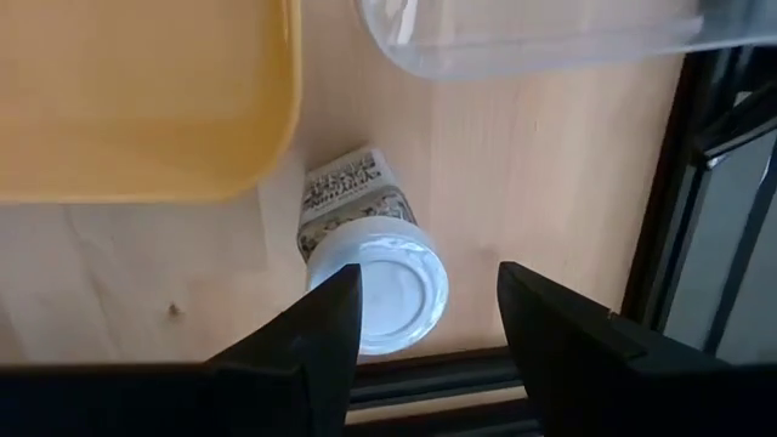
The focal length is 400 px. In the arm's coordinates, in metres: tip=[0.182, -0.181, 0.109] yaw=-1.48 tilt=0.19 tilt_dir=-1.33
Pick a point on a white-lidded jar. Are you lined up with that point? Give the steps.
White-lidded jar: at (359, 230)
Going straight down, the gripper lands at: (409, 254)
Gap right in the picture ≈ -0.014 m
Gap up in the picture ≈ 0.006 m
Picture right, in the arm's axes = (cos(yaw), sin(yaw)) = (cos(-1.48), sin(-1.48)) = (0.091, -0.996)
Picture up, in the arm's axes = (-sin(yaw), cos(yaw)) = (0.996, 0.091)
Move = gap right × picture right + gap up × picture up = -0.014 × (0.091, -0.996) + 0.006 × (0.996, 0.091) = (0.005, 0.014) m
Target = tip + move = (0.182, -0.181) + (0.005, 0.014) = (0.187, -0.167) m
Distance to move = √(0.005² + 0.014²) = 0.015 m
Lined up (within 0.02 m)? 0.015 < 0.02, so yes
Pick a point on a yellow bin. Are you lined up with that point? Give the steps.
Yellow bin: at (149, 84)
Going straight down, the gripper lands at: (409, 254)
Gap right in the picture ≈ -0.103 m
Gap up in the picture ≈ 0.053 m
Picture right, in the arm's axes = (cos(yaw), sin(yaw)) = (cos(-1.48), sin(-1.48)) = (0.091, -0.996)
Picture up, in the arm's axes = (-sin(yaw), cos(yaw)) = (0.996, 0.091)
Move = gap right × picture right + gap up × picture up = -0.103 × (0.091, -0.996) + 0.053 × (0.996, 0.091) = (0.043, 0.107) m
Target = tip + move = (0.182, -0.181) + (0.043, 0.107) = (0.225, -0.074) m
Distance to move = √(0.043² + 0.107²) = 0.115 m
Lined up (within 0.02 m)? 0.115 ≥ 0.02, so no
